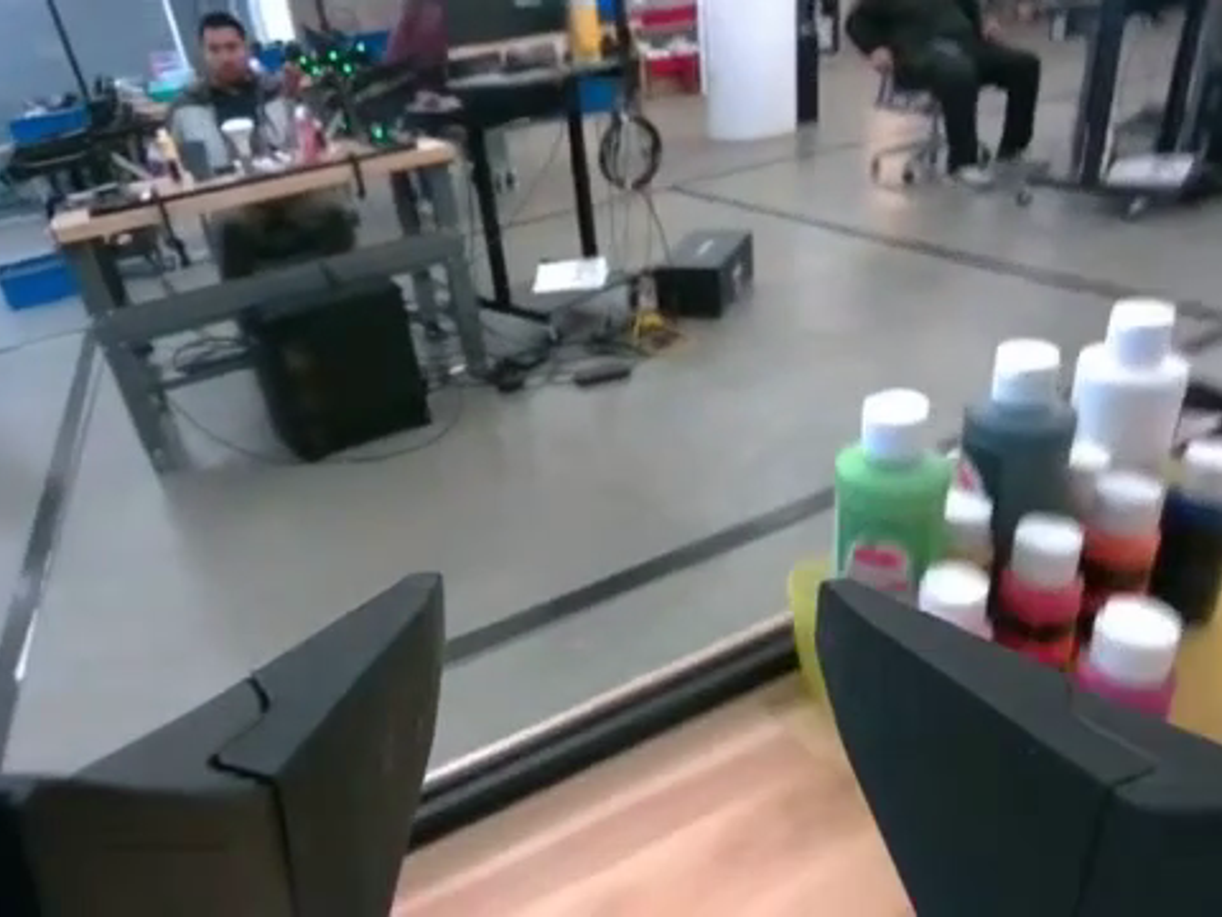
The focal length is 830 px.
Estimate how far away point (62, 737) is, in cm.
179.8
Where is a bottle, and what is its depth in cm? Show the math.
Location: (892, 475)
Edge pixels: (835, 492), (944, 495)
Apparent span = sqrt((944 - 835)^2 + (495 - 492)^2) = 109 px
Real span ≈ 4.5 cm
Depth = focal length * real span / apparent span = 830 * 4.5 / 109 = 34.3 cm
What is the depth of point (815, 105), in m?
5.067
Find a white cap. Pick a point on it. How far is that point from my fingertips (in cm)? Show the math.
Where the fingertips would meet: at (633, 610), depth ≈ 11.0 cm
White cap: at (1136, 625), depth ≈ 31.7 cm
Ahead = object depth - fingertip depth = 31.7 - 11.0 = 20.7 cm
Right of the fingertips ≈ 21.5 cm
Down from the fingertips ≈ 4.3 cm
Distance = sqrt(ahead^2 + right^2 + down^2) = sqrt(20.7^2 + 21.5^2 + 4.3^2) = 30.2 cm
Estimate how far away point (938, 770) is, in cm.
7.9
